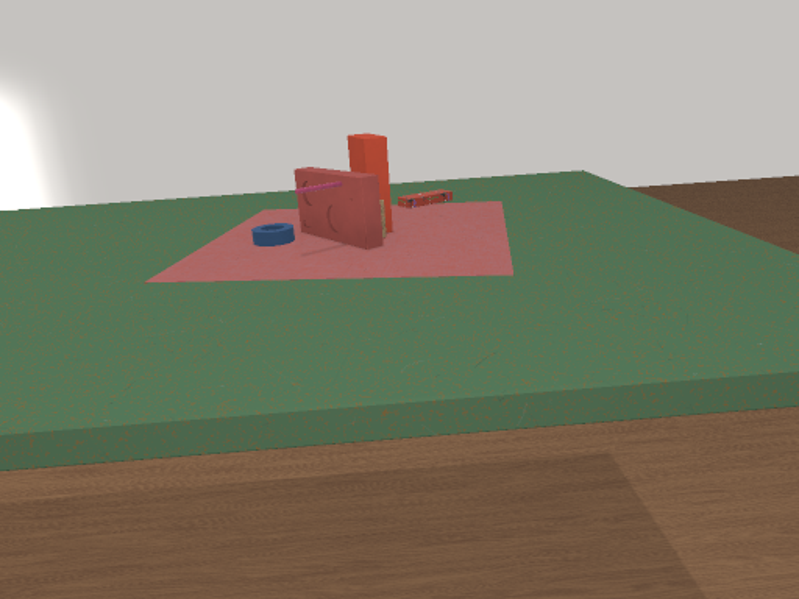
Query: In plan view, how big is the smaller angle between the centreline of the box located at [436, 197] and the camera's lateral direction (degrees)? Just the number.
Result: 33
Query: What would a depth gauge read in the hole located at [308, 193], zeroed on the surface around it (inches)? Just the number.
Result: 0.2
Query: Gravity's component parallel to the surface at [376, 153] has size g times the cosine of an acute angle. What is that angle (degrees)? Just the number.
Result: 0
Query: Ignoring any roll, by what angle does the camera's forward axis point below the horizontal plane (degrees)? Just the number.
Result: 19
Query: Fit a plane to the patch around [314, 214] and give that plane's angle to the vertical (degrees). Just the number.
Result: 1
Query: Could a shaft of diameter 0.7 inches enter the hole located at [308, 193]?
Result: Yep
